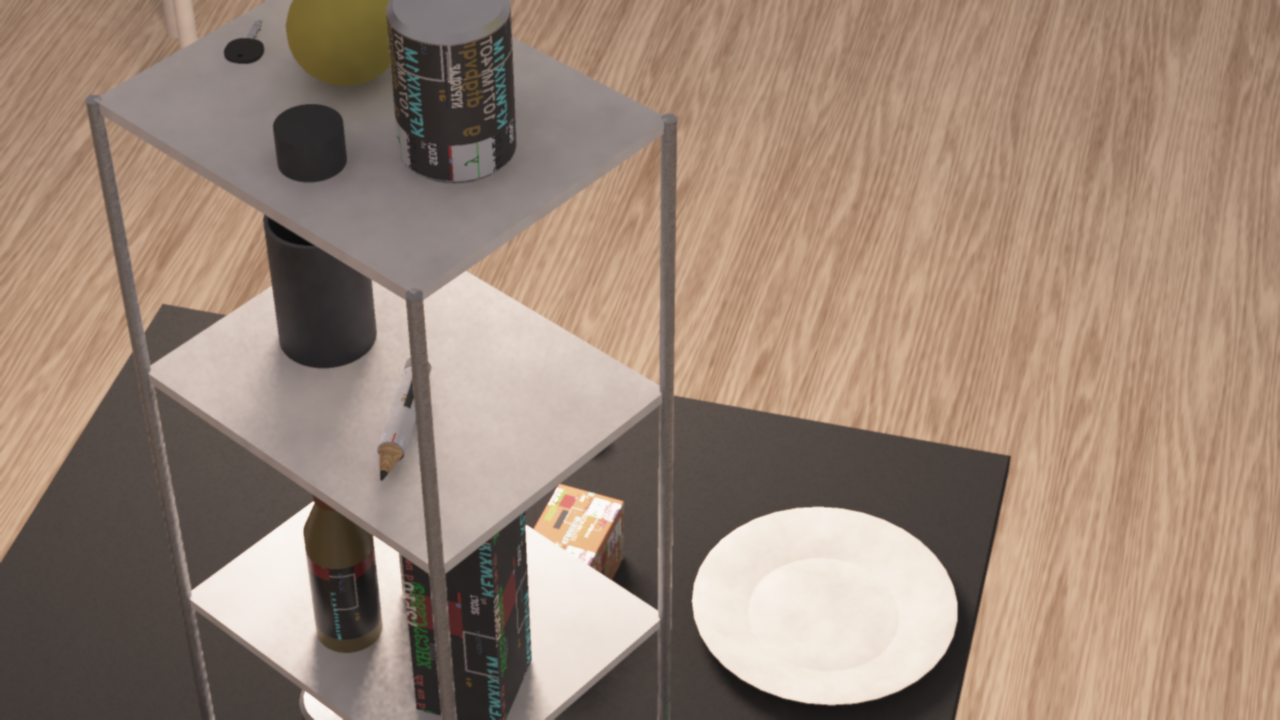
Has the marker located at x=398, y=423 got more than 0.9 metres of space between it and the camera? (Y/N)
Y

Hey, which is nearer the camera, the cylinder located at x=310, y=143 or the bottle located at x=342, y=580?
The cylinder

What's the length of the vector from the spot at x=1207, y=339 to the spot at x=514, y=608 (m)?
2.05 metres

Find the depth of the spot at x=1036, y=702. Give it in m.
3.06 metres

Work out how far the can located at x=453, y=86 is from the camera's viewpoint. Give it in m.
1.45 metres

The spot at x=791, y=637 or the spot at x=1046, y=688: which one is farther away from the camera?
The spot at x=1046, y=688

